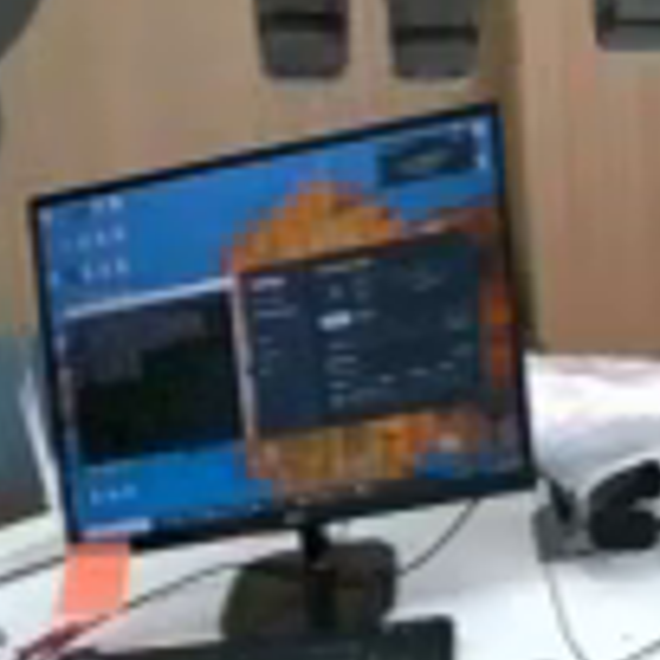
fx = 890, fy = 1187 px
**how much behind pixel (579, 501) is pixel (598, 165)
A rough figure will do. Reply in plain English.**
The gap is 1.37 m.

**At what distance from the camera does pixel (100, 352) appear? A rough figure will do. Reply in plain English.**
Maybe 1.04 m.

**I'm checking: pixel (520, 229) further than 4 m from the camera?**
Nope.

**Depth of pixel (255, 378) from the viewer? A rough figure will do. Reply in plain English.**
Looks like 1.01 m.

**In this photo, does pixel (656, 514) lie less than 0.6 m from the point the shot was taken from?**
Nope.

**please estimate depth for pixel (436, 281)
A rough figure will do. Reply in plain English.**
I'd estimate 0.98 m.

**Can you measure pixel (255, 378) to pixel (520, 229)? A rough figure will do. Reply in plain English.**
I'd say 1.67 m.

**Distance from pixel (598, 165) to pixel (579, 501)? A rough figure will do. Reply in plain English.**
About 1.52 m apart.

